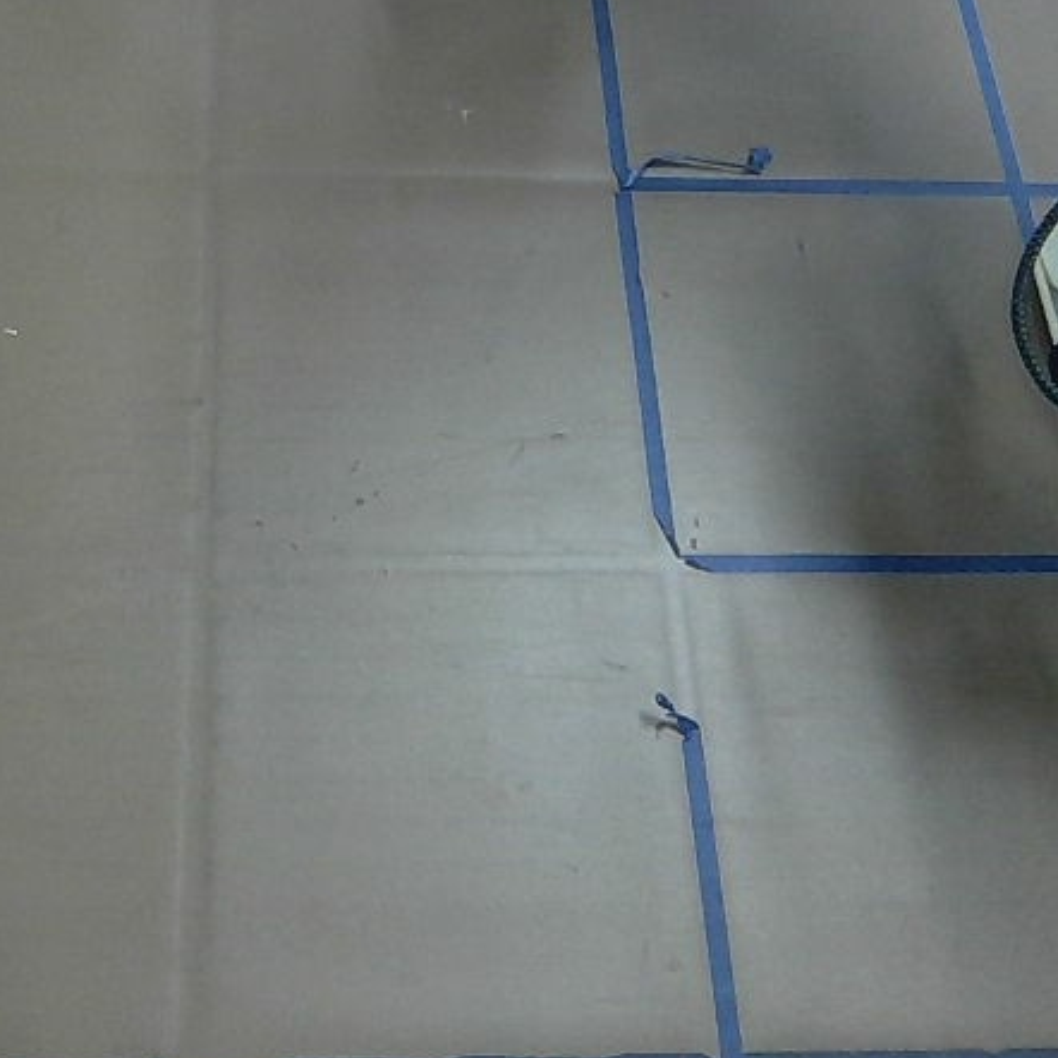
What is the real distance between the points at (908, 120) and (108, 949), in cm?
66.2
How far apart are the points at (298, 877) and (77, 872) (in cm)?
10.2
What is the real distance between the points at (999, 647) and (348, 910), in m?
0.358
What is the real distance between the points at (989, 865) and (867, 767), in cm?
6.9
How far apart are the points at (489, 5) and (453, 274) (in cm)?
20.1
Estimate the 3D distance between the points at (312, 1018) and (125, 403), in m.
0.324
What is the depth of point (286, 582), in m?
0.852
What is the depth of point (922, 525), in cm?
88.2
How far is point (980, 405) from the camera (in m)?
0.920
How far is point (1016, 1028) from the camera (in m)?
0.764
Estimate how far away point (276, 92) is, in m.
1.002
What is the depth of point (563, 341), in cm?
93.0
